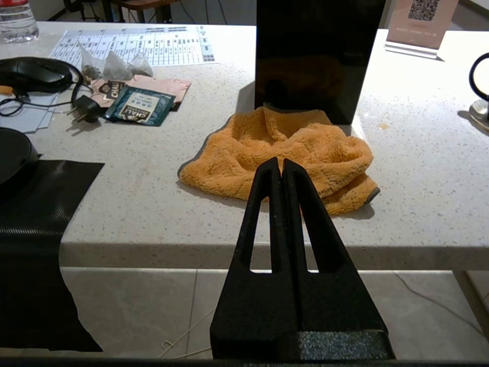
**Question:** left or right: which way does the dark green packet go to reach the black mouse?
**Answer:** left

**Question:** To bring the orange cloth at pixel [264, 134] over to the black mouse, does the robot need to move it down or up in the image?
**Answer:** up

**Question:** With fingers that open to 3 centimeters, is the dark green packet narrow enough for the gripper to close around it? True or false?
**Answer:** false

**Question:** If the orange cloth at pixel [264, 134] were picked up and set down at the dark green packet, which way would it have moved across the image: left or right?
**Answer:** left

